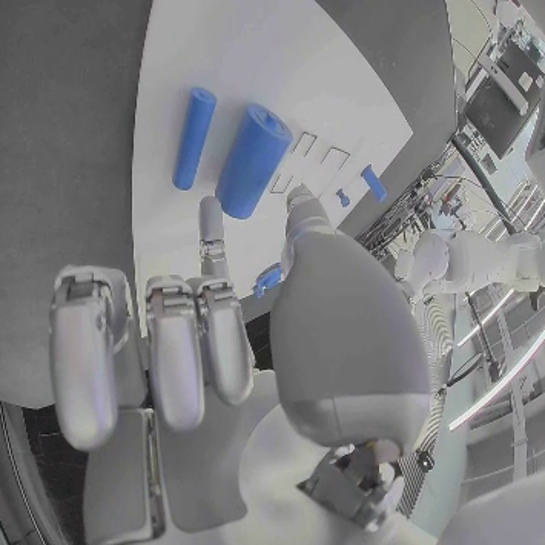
Input: If you stretched a string from the point at [413, 103] straight to the point at [88, 191], how long would it be?
A. 0.735 m
B. 1.452 m
C. 0.372 m
D. 2.869 m
Output: C. 0.372 m
Input: How much distance separates the camera from the point at [317, 186]?
A. 0.216 m
B. 0.116 m
C. 0.401 m
D. 0.743 m
Output: A. 0.216 m
Input: Tell me how far into the scene the point at [379, 52] sits, measured from the camera.
A. 0.086 m
B. 0.128 m
C. 0.189 m
D. 0.058 m
Output: B. 0.128 m
Input: So how far is the point at [427, 86] from the point at [317, 186]?
A. 0.222 m
B. 0.114 m
Output: A. 0.222 m
Input: Is the point at [427, 86] more in the foreground than the point at [88, 191]?
A. Yes
B. No
Output: B. No
Input: What's the z-distance of the point at [189, 40] from the camera?
A. 0.067 m
B. 0.033 m
Output: A. 0.067 m
Input: For this image, is the camera closer to the point at [232, 83] or not, when compared with the point at [413, 103]?
A. No
B. Yes
Output: B. Yes
Input: How far apart, point to point, are the point at [189, 40] and the point at [379, 52]?
A. 0.514 m
B. 0.290 m
C. 0.092 m
D. 0.163 m
Output: D. 0.163 m
